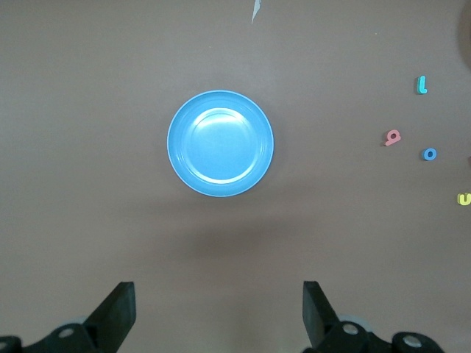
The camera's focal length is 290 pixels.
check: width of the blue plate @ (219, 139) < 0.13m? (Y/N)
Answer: N
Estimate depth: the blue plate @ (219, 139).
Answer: Estimated at 54.1cm.
